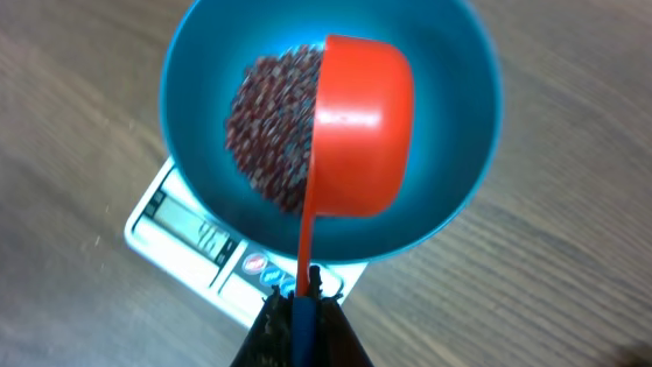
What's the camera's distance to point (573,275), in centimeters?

28.3

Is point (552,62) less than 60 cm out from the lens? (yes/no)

Yes

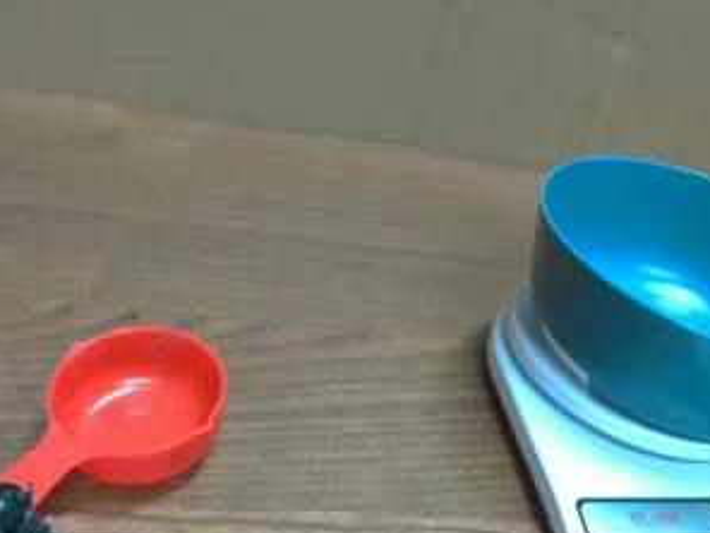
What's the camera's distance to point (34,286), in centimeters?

39.0

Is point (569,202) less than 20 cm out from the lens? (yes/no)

No

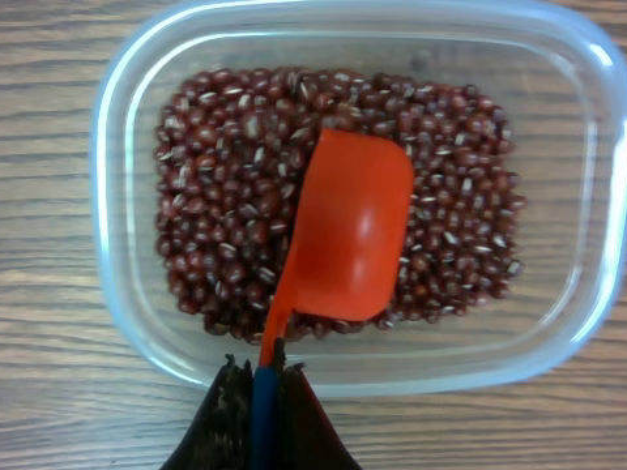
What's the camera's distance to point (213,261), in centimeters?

14.7

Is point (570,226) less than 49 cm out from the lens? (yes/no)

Yes

